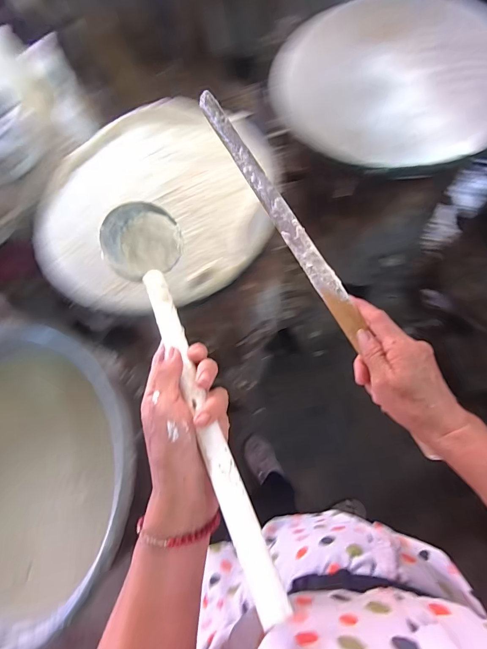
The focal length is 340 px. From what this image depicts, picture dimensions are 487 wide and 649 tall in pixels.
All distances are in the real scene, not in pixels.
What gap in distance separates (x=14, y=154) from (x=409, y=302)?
42.15 inches

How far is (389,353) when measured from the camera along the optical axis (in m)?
0.32

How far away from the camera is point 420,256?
3.120 feet

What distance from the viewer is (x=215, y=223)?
514mm

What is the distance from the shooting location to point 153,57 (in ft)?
3.49

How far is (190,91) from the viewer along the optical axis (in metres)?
1.16

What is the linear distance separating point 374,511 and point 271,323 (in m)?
0.78

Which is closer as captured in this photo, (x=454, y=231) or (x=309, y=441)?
(x=454, y=231)

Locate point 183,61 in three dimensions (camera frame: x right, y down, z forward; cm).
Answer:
(-19.4, -85.2, 110.0)

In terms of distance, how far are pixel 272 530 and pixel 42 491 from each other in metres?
0.52

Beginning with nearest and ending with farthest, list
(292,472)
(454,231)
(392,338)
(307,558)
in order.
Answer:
(392,338)
(307,558)
(454,231)
(292,472)

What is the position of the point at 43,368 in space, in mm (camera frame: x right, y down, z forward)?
(-428, 93, 726)

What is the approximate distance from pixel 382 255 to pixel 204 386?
2.169 feet

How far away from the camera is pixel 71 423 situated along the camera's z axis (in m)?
0.72

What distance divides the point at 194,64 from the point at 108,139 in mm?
759

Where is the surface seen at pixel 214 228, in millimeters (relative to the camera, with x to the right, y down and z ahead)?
(-43, -144, 510)

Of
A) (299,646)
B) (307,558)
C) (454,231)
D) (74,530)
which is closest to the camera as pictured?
(299,646)

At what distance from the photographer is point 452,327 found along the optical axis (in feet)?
3.49

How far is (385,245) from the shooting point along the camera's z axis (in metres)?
0.76

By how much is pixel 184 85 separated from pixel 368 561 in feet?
4.44

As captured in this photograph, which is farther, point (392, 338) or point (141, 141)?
point (141, 141)

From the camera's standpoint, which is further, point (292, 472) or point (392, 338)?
point (292, 472)

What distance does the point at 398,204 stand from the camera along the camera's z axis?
625 mm
